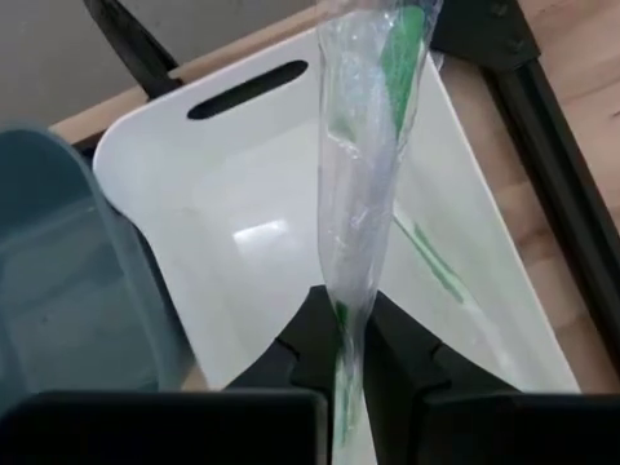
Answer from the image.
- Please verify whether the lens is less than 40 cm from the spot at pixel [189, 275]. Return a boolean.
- True
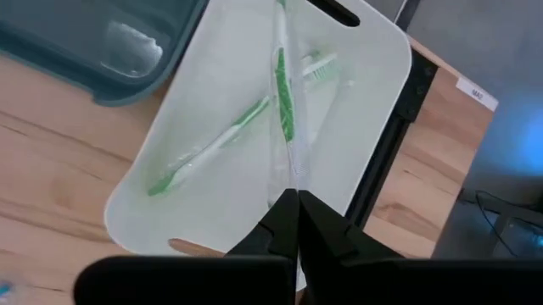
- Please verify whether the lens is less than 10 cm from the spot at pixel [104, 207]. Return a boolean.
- False
